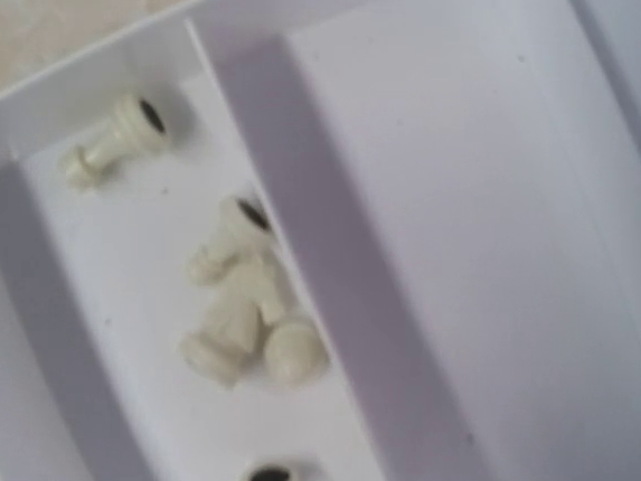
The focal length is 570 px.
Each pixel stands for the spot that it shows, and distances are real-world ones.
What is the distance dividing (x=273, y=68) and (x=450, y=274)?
0.233ft

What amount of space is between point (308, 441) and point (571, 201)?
0.312ft

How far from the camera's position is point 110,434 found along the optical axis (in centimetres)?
14.4

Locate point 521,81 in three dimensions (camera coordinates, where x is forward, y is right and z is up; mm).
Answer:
(147, 55, 43)

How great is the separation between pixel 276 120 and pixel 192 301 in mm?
51

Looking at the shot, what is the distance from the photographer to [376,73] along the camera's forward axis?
5.78 inches

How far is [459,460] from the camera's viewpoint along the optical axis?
0.475ft

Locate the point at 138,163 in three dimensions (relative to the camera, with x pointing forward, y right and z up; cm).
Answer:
(14.6, -4.8, 2.0)

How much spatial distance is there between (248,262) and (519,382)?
78mm

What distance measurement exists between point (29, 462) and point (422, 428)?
10.9 cm

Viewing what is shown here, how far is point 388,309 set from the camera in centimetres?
14.5

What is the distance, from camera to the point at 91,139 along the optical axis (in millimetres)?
146

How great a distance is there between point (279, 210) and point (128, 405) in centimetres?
6.5

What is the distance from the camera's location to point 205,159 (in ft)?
0.476

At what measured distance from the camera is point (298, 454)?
14.4cm

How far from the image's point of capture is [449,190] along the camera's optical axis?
147mm

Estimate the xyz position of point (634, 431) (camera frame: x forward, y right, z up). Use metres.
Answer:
(0.146, 0.090, -0.055)

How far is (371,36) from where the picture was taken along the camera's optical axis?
0.147m
